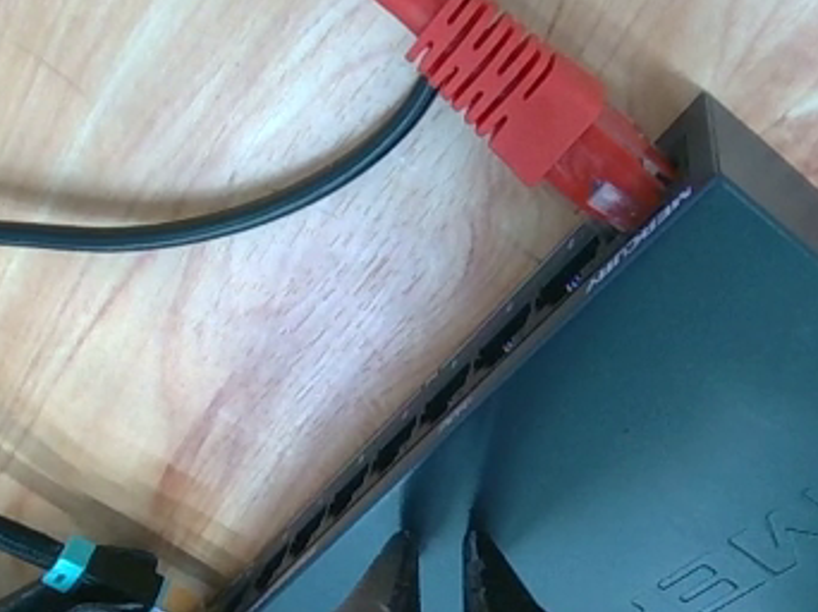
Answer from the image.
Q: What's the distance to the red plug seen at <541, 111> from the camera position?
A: It's 4.3 inches away.
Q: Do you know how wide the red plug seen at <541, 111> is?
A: About 0.5 inches.
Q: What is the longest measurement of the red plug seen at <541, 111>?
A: Estimated 1.3 inches.
